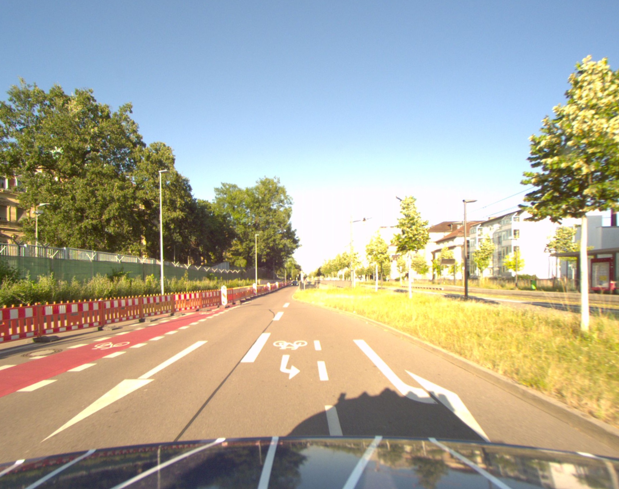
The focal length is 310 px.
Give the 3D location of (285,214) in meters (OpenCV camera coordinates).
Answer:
(-5.27, -5.88, 62.73)

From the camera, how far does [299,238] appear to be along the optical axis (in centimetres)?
6877

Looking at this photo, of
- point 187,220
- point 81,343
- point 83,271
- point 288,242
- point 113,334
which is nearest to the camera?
point 81,343

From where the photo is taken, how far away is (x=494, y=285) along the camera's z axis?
33.9 meters

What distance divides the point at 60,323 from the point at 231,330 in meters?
7.79

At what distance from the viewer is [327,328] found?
986 cm

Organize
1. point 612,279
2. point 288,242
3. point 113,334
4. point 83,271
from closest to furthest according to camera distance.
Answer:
point 113,334 < point 83,271 < point 612,279 < point 288,242

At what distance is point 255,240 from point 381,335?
5181 cm

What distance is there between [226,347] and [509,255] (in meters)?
57.6

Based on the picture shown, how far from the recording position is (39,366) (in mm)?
5593

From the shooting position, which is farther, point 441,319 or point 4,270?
point 4,270

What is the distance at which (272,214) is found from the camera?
59.6 meters

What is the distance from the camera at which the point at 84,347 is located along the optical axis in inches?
292

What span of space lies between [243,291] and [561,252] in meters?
26.1

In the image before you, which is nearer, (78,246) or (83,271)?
(83,271)

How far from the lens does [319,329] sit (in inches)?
380

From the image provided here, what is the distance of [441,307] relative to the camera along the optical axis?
43.9 ft

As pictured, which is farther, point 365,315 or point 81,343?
point 365,315

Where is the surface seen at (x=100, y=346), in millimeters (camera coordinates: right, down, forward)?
(-5849, 2785, 7597)

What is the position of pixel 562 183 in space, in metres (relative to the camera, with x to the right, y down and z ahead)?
(5.47, -1.27, 7.62)

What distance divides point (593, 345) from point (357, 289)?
2478 cm

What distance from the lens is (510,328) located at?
326 inches

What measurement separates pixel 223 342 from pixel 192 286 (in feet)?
52.8
